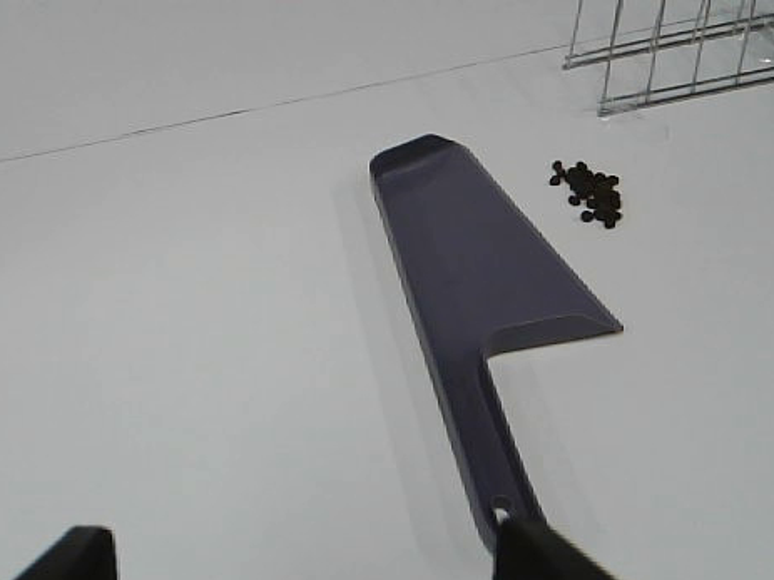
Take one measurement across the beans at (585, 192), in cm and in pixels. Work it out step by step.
True size: about 5.2 cm
Endpoints: (550, 177), (621, 208)
Size in pixels = sqrt((621 - 550)^2 + (208 - 177)^2) = 77 px
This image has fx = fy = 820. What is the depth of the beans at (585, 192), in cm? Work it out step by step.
Distance from the camera = focal length * true size / size in pixels = 820 * 5.2 / 77 = 55.4 cm
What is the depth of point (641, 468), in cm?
41.9
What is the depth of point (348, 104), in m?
0.67
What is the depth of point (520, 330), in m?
0.49
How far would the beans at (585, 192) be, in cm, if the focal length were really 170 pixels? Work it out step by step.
Distance from the camera = focal length * true size / size in pixels = 170 * 5.2 / 77 = 11.5 cm
